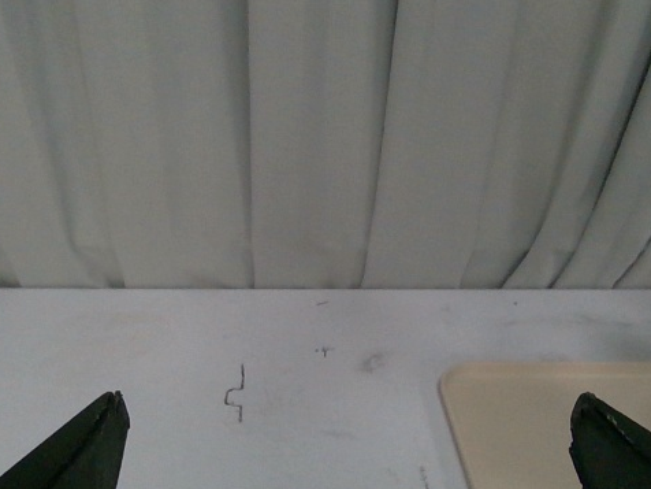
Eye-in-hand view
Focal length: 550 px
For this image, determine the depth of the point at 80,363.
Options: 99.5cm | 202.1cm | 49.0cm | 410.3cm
49.0cm
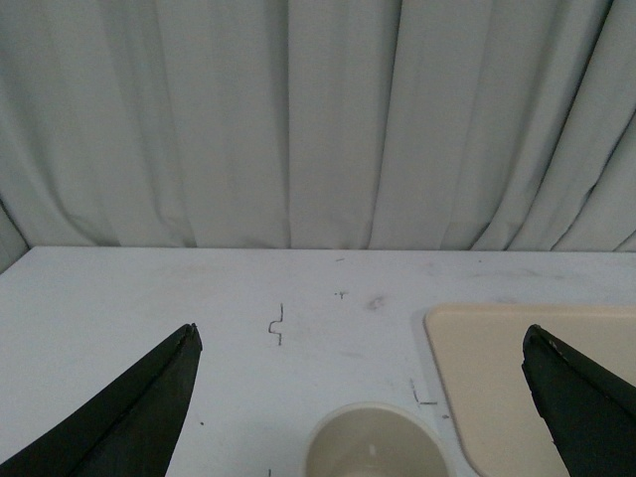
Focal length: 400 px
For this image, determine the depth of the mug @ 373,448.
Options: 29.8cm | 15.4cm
29.8cm
